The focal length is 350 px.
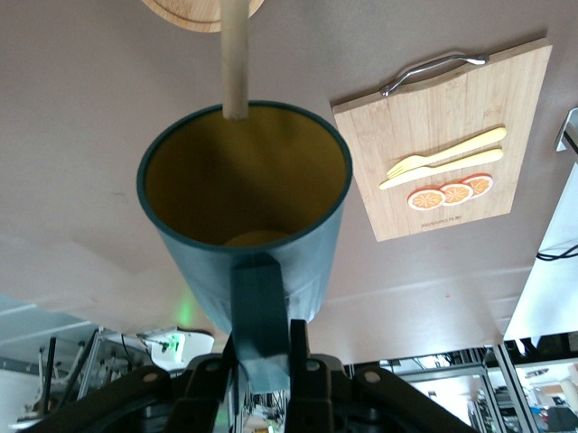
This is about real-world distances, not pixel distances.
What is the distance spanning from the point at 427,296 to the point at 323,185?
0.894 metres

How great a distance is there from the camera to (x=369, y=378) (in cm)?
10.9

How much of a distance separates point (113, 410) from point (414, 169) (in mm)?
487

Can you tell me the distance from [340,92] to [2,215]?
586 millimetres

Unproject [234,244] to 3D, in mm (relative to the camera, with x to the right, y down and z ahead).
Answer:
(-35, 15, 211)

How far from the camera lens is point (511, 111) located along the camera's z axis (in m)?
0.435

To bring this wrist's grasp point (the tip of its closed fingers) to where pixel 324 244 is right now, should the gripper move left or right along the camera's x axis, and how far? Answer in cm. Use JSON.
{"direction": "right", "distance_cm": 2.2}

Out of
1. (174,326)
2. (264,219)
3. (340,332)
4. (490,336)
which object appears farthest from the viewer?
(490,336)

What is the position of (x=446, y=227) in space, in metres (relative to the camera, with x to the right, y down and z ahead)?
(0.301, 0.014, 0.679)

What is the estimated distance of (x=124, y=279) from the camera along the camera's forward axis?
31.15 inches

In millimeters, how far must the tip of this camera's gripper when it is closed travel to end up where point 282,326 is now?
58

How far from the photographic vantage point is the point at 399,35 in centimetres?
36.6

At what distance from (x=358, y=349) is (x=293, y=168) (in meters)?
1.342

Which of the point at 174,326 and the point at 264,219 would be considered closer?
the point at 264,219

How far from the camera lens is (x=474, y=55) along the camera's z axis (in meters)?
0.384

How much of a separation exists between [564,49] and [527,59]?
49mm

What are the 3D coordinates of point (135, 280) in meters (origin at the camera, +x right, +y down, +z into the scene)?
(-0.357, 0.137, 0.798)

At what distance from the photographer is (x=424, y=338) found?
130.5 cm

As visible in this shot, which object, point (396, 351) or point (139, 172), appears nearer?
point (139, 172)

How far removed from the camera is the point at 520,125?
455 millimetres

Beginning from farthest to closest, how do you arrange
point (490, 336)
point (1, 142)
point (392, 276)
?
1. point (490, 336)
2. point (392, 276)
3. point (1, 142)

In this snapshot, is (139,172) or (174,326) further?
(174,326)

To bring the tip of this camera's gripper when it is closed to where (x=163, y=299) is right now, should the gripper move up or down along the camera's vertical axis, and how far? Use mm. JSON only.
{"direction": "down", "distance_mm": 139}

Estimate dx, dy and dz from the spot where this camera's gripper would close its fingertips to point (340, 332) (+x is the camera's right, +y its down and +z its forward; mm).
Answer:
(175, 320, 1028)

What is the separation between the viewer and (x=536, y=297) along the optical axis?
1.018m

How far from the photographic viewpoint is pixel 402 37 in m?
0.368

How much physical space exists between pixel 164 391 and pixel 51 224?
0.628 m
